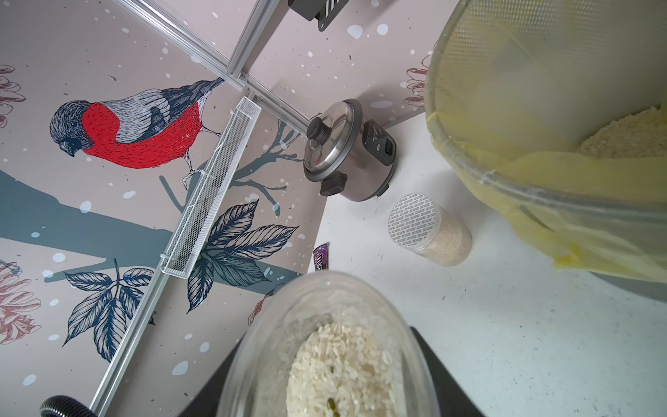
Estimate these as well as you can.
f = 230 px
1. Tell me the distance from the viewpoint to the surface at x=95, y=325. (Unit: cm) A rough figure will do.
About 50 centimetres.
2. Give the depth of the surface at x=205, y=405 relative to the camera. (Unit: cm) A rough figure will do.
About 6 centimetres.
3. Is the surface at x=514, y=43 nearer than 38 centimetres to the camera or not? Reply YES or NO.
YES.
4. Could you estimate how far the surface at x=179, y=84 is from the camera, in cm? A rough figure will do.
About 63 centimetres.
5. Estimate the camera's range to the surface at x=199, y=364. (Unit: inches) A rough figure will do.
About 24 inches.
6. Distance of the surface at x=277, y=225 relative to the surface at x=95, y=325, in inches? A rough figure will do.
About 18 inches.
